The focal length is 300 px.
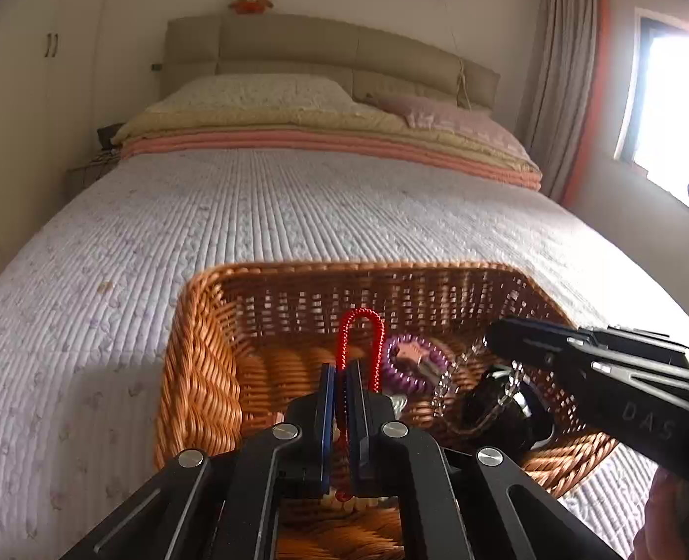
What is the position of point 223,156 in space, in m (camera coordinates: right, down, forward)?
(-0.322, -0.335, 0.721)

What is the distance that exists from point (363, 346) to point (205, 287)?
11.9 centimetres

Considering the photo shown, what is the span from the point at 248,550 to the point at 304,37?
1623 mm

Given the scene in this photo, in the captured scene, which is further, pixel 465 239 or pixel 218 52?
pixel 218 52

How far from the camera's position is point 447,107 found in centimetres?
107.8

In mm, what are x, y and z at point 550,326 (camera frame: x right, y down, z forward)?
(97, 21, 118)

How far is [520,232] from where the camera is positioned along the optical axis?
0.584 meters

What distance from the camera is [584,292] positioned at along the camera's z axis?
408 mm

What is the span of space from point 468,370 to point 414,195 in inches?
19.77

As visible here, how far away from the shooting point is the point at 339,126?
898mm

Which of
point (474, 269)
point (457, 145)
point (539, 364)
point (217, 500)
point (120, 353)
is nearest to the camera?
point (217, 500)

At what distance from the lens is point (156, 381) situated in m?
0.174

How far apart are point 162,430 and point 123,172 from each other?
2.448ft

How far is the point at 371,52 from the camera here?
1215 millimetres

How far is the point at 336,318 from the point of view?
217 mm

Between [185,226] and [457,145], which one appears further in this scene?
[457,145]

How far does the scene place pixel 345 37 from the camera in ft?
3.761

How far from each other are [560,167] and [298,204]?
1.870m

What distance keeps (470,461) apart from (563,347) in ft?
0.217

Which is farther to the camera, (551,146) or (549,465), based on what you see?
(551,146)

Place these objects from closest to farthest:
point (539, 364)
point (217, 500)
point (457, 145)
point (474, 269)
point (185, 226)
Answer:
point (217, 500), point (539, 364), point (474, 269), point (185, 226), point (457, 145)

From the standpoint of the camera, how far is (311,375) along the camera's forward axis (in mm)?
189

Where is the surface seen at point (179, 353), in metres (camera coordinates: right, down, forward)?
(-0.078, 0.034, 0.126)
